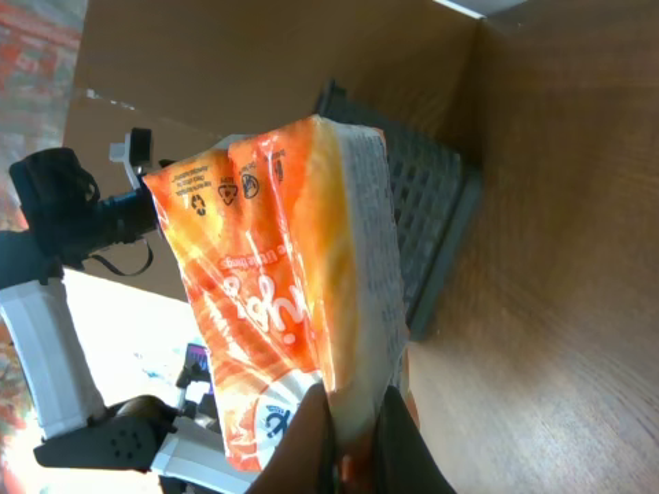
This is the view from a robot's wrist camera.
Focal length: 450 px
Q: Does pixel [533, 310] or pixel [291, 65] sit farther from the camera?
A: pixel [291, 65]
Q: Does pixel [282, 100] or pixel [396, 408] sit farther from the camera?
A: pixel [282, 100]
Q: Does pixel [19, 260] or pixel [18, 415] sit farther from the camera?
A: pixel [18, 415]
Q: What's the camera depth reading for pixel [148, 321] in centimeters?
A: about 262.4 cm
